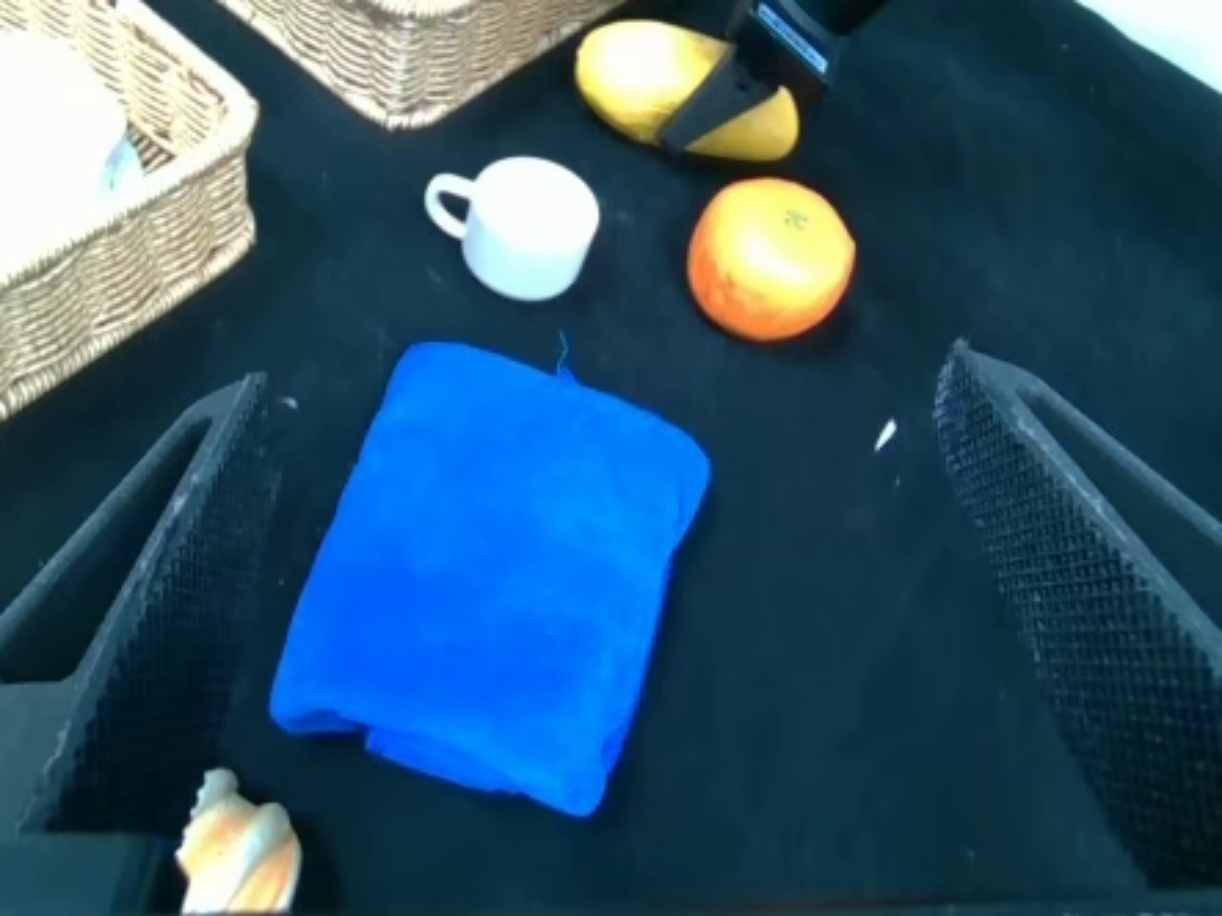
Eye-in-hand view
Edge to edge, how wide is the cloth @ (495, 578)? Looks like 11.8 cm.
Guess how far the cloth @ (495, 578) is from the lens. Approximately 29.3 cm.
